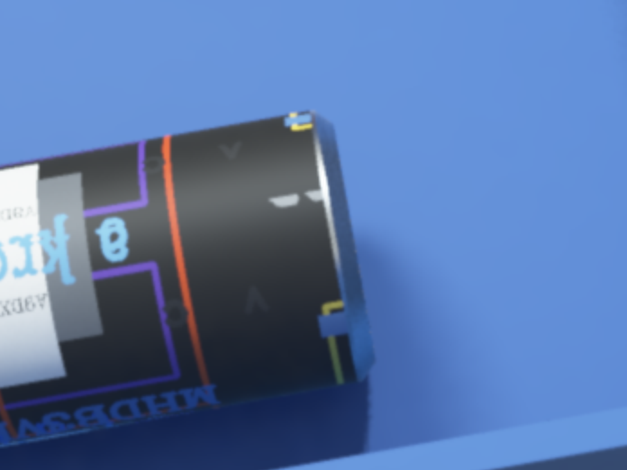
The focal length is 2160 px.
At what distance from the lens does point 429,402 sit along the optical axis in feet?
1.752

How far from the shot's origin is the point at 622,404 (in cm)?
52.9

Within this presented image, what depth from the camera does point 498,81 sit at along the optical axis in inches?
22.50

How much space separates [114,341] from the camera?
489 millimetres

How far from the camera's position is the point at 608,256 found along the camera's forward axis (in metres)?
0.546
